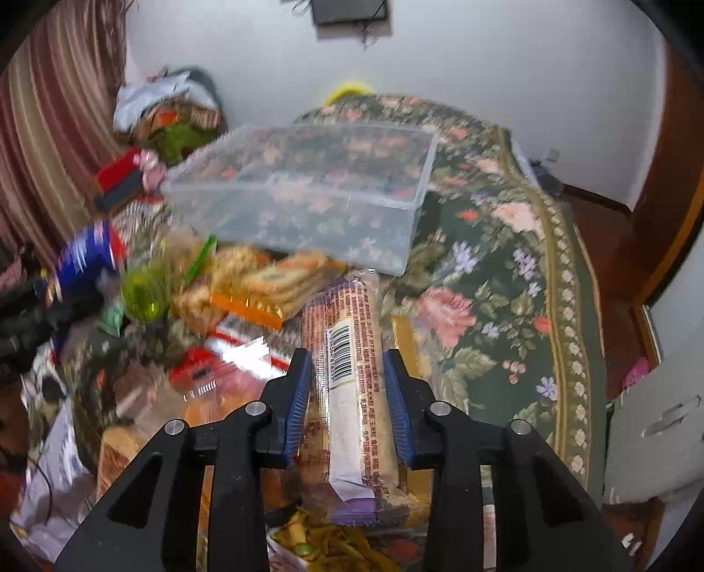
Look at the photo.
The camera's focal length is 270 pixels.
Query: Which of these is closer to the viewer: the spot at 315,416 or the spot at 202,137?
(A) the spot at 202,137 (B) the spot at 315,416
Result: (B) the spot at 315,416
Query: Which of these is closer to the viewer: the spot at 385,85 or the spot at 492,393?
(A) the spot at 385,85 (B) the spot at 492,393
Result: (B) the spot at 492,393
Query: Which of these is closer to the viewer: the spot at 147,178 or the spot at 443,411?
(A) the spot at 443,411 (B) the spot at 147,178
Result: (A) the spot at 443,411
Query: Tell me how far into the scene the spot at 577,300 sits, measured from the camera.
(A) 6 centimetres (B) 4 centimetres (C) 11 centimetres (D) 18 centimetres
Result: (D) 18 centimetres
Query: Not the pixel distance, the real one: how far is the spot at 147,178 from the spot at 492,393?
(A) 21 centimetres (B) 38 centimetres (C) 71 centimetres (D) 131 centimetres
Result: (D) 131 centimetres
